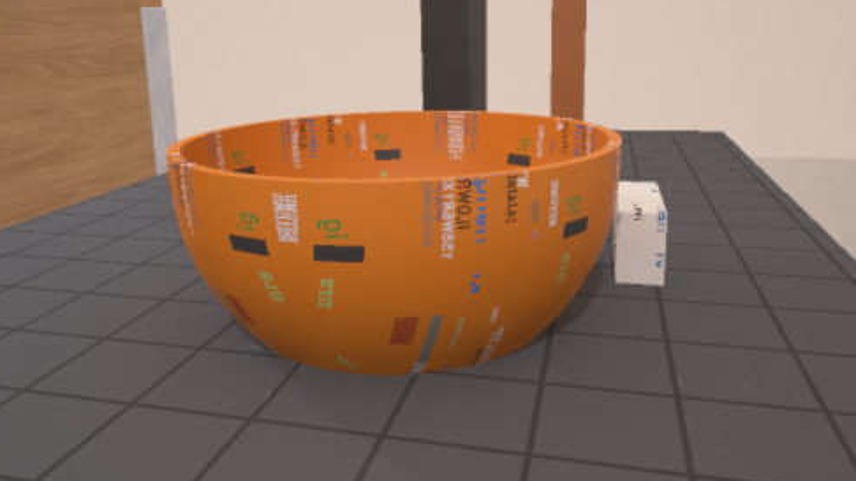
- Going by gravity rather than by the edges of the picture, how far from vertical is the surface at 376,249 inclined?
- 7°
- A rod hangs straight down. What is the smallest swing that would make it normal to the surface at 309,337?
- 59°
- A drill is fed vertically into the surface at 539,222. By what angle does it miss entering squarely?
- 85°
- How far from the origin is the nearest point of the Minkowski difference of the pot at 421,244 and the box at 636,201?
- 1.7 cm
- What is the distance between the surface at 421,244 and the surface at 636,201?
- 16.7 cm
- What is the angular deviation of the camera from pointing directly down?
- 73°
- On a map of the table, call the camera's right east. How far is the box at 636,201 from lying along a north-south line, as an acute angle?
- 13°
